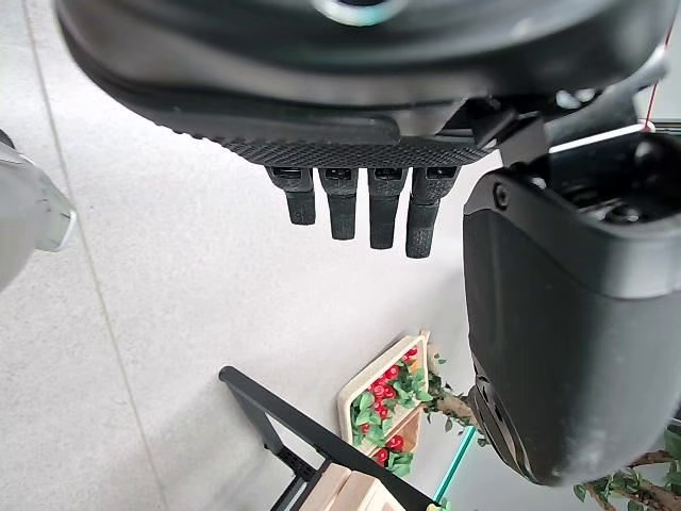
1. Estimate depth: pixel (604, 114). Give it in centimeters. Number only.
6
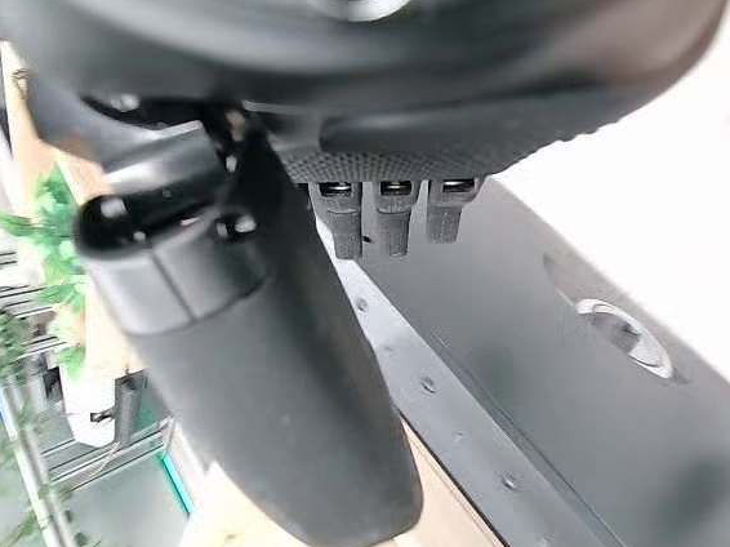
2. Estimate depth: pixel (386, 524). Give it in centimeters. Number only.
9
